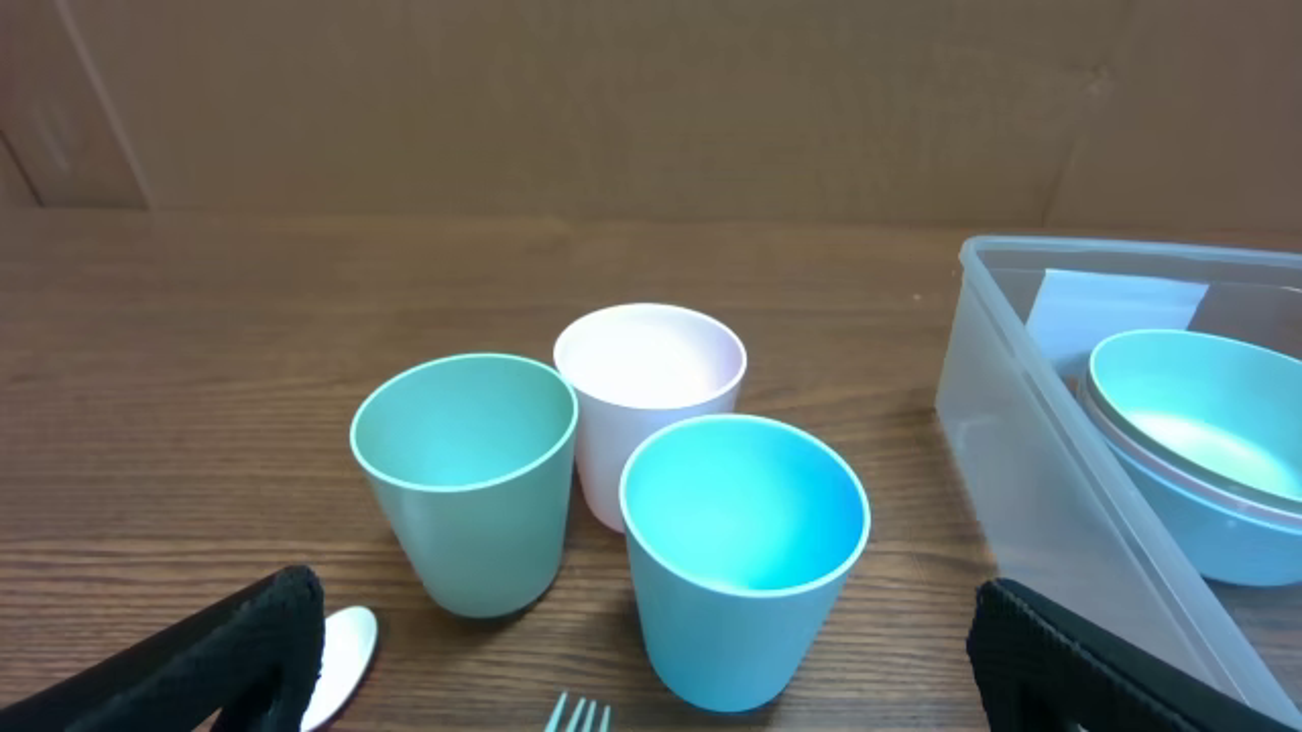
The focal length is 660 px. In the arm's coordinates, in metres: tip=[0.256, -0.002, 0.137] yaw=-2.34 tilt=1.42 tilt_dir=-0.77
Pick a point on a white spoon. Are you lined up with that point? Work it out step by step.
White spoon: at (350, 627)
Spot straight below the gripper: below the picture
Error right in the picture ≈ -0.109 m
Error up in the picture ≈ 0.089 m
Picture right, in the arm's axes = (cos(yaw), sin(yaw)) = (cos(-2.34), sin(-2.34)) = (-0.696, -0.718)
Picture up, in the arm's axes = (-sin(yaw), cos(yaw)) = (0.718, -0.696)
Move = error right × picture right + error up × picture up = -0.109 × (-0.696, -0.718) + 0.089 × (0.718, -0.696) = (0.140, 0.016) m
Goal = tip + move = (0.256, -0.002) + (0.140, 0.016) = (0.396, 0.014) m
Length of the move = √(0.140² + 0.016²) = 0.141 m
Lined up (within 0.02 m)? 0.141 ≥ 0.02, so no
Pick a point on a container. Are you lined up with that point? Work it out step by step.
Container: at (1060, 293)
Spot straight below the gripper: below the picture
Error right in the picture ≈ 0.210 m
Error up in the picture ≈ 0.236 m
Picture right, in the arm's axes = (cos(yaw), sin(yaw)) = (cos(-2.34), sin(-2.34)) = (-0.696, -0.718)
Picture up, in the arm's axes = (-sin(yaw), cos(yaw)) = (0.718, -0.696)
Move = error right × picture right + error up × picture up = 0.210 × (-0.696, -0.718) + 0.236 × (0.718, -0.696) = (0.023, -0.315) m
Goal = tip + move = (0.256, -0.002) + (0.023, -0.315) = (0.279, -0.317) m
Length of the move = √(0.023² + (-0.315)²) = 0.316 m
Lined up (within 0.02 m)? 0.316 ≥ 0.02, so no
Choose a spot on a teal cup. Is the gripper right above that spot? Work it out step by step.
Teal cup: at (462, 428)
Spot straight below the gripper: below the picture
Error right in the picture ≈ -0.075 m
Error up in the picture ≈ 0.153 m
Picture right, in the arm's axes = (cos(yaw), sin(yaw)) = (cos(-2.34), sin(-2.34)) = (-0.696, -0.718)
Picture up, in the arm's axes = (-sin(yaw), cos(yaw)) = (0.718, -0.696)
Move = error right × picture right + error up × picture up = -0.075 × (-0.696, -0.718) + 0.153 × (0.718, -0.696) = (0.162, -0.053) m
Goal = tip + move = (0.256, -0.002) + (0.162, -0.053) = (0.418, -0.055) m
Length of the move = √(0.162² + (-0.053)²) = 0.170 m
Lined up (within 0.02 m)? 0.170 ≥ 0.02, so no
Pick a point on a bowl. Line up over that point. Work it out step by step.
Bowl: at (1191, 395)
Spot straight below the gripper: below the picture
Error right in the picture ≈ 0.281 m
Error up in the picture ≈ 0.210 m
Picture right, in the arm's axes = (cos(yaw), sin(yaw)) = (cos(-2.34), sin(-2.34)) = (-0.696, -0.718)
Picture up, in the arm's axes = (-sin(yaw), cos(yaw)) = (0.718, -0.696)
Move = error right × picture right + error up × picture up = 0.281 × (-0.696, -0.718) + 0.210 × (0.718, -0.696) = (-0.045, -0.348) m
Goal = tip + move = (0.256, -0.002) + (-0.045, -0.348) = (0.211, -0.350) m
Length of the move = √((-0.045)² + (-0.348)²) = 0.351 m
Already lined up (within 0.02 m)? 0.351 ≥ 0.02, so no
